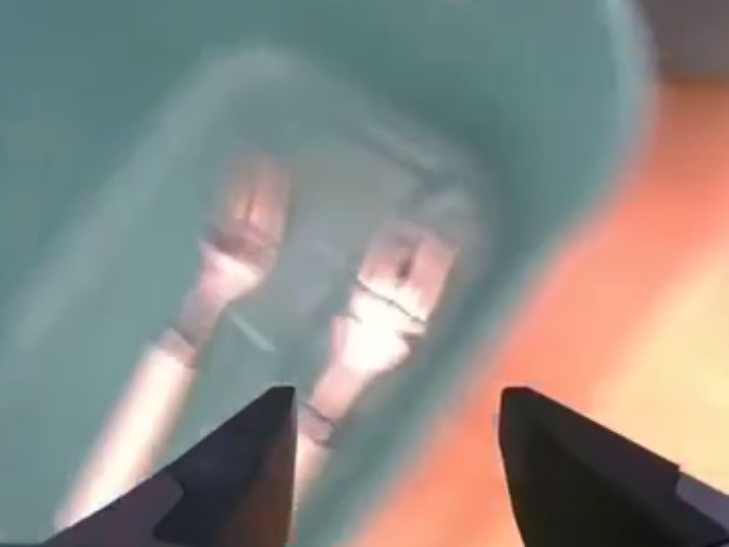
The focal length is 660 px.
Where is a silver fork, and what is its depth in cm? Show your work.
Location: (381, 325)
Endpoints: (309, 484), (424, 229)
Size in the image = sqrt((424 - 309)^2 + (484 - 229)^2) = 280 px
Physical size: about 10.6 cm
Depth = focal length * physical size / size in the image = 660 * 10.6 / 280 = 25.0 cm
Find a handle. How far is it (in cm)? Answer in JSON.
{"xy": [138, 420], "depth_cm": 26.3}
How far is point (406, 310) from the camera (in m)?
0.25
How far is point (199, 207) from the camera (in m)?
0.27
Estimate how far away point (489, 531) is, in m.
0.23
